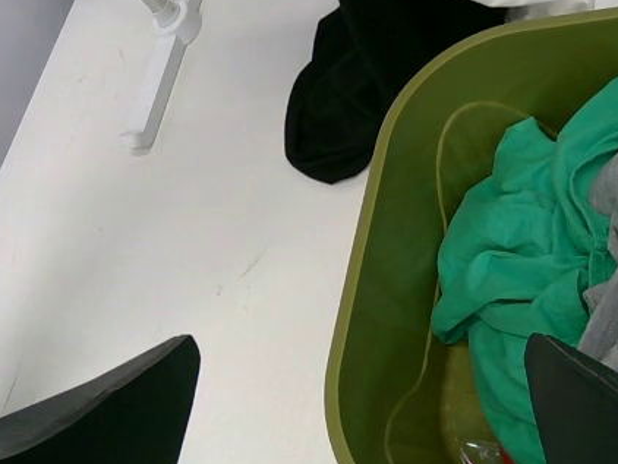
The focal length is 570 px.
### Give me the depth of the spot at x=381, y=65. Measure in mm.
476mm.

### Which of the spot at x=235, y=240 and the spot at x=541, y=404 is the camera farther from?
The spot at x=235, y=240.

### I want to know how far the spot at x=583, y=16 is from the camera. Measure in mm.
300mm.

